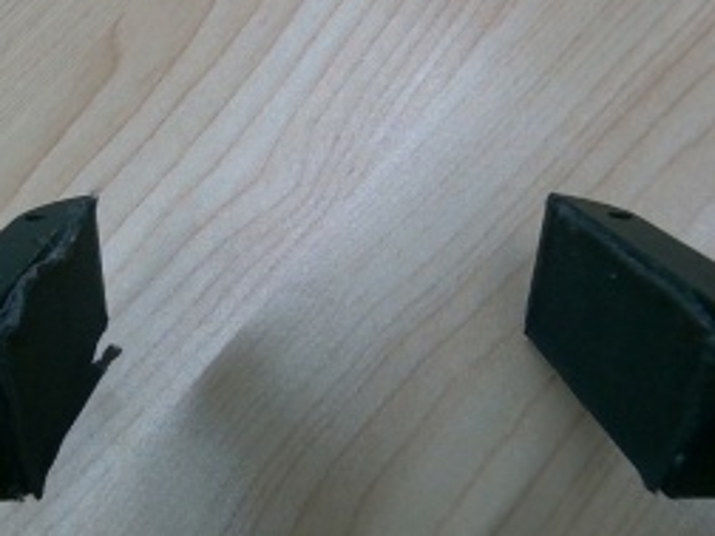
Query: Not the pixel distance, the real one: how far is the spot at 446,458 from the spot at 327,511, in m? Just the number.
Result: 0.021
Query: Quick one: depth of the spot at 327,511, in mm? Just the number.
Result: 102
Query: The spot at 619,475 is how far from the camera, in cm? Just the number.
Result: 9.8
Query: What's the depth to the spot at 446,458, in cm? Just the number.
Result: 10.3
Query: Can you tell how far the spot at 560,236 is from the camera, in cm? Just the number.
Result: 8.8
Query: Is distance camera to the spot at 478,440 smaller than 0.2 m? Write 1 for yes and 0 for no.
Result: 1
